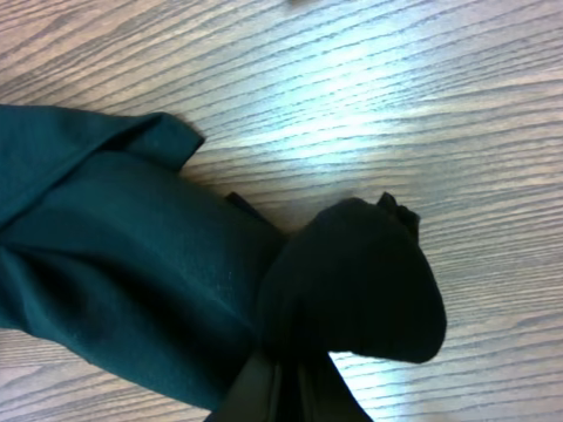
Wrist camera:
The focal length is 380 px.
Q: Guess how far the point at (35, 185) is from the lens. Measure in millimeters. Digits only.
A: 305
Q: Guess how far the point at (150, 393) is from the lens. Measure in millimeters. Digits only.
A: 340
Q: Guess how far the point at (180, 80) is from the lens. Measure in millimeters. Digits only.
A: 282
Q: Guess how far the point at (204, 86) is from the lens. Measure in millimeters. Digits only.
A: 279
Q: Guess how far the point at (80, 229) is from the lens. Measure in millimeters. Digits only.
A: 305
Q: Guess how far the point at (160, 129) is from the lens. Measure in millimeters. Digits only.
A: 288
